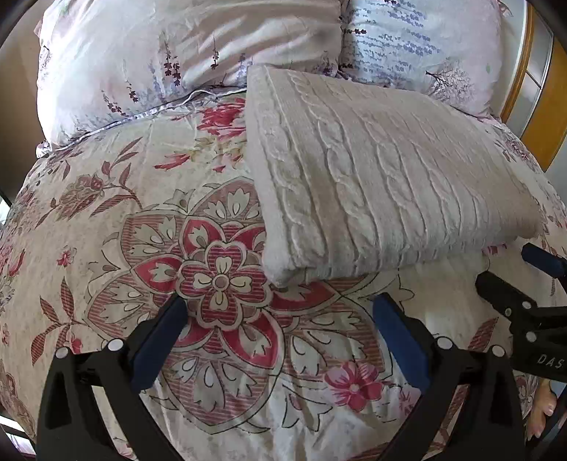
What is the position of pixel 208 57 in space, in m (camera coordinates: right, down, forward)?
(-0.091, -0.212, 0.205)

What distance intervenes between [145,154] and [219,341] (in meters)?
0.20

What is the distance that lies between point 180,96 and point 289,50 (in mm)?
156

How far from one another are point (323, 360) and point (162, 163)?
20.2 centimetres

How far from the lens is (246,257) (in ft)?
0.41

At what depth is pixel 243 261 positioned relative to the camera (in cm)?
12.3

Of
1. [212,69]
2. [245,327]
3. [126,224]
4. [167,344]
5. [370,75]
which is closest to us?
[167,344]

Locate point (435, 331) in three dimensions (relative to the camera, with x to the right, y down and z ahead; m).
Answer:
(0.087, 0.057, 0.098)

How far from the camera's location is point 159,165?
0.594 ft

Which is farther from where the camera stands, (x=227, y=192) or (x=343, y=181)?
(x=227, y=192)

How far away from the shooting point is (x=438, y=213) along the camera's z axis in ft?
0.32

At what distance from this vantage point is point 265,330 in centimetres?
10.3

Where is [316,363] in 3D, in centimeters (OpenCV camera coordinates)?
(1.6, 6.3, 9.2)

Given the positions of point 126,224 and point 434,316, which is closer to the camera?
point 434,316

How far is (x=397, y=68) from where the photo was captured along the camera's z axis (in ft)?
0.85

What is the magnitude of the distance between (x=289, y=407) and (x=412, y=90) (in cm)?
45.6

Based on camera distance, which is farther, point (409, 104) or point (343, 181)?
point (409, 104)

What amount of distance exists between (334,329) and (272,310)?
0.108 feet

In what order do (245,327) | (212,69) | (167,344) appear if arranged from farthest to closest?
(212,69) → (245,327) → (167,344)

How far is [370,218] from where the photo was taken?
0.10 metres

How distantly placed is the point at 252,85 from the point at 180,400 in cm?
22.1

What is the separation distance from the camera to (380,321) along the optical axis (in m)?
0.10

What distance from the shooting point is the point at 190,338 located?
9.9 cm
